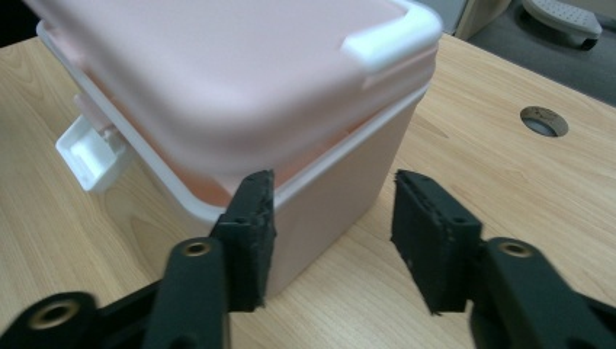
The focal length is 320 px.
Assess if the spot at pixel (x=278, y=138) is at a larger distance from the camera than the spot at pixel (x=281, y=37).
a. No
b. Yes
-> a
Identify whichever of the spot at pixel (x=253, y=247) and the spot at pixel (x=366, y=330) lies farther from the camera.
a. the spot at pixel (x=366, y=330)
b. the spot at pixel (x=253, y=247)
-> a
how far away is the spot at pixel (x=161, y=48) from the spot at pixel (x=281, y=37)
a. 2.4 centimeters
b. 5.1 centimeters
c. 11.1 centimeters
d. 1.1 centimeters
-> b
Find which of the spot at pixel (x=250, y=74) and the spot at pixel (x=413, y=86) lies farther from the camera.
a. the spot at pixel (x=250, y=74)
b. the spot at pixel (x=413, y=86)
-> b
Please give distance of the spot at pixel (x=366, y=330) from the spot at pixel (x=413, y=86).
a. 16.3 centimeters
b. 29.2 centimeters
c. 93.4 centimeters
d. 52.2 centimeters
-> a
